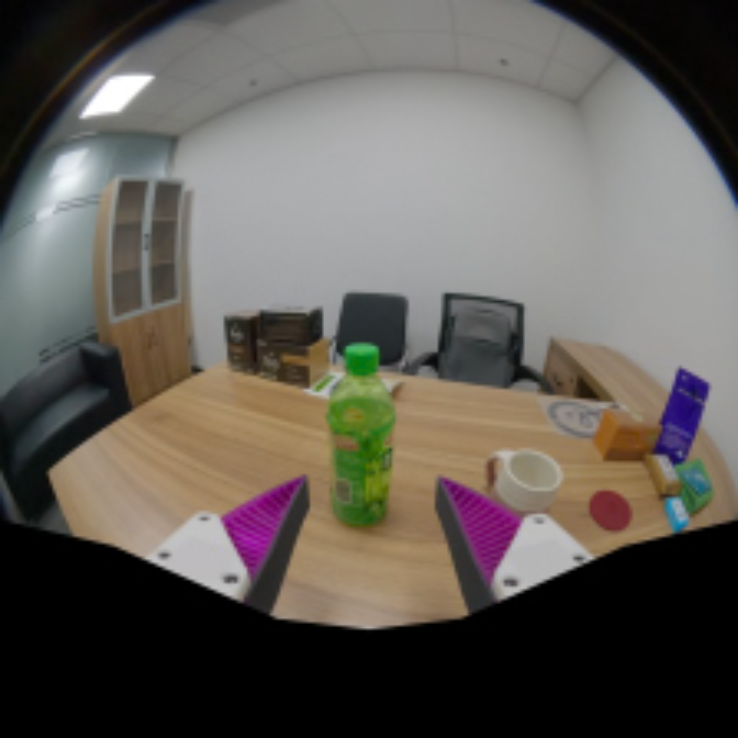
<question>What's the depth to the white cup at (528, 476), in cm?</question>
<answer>31 centimetres.</answer>
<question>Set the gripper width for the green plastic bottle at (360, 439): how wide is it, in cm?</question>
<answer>6 centimetres.</answer>
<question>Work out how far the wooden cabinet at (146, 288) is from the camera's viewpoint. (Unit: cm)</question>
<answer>190 centimetres.</answer>
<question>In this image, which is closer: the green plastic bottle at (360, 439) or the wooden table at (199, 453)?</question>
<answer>The green plastic bottle.</answer>
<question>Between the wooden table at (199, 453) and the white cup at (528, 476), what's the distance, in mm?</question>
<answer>502 millimetres.</answer>
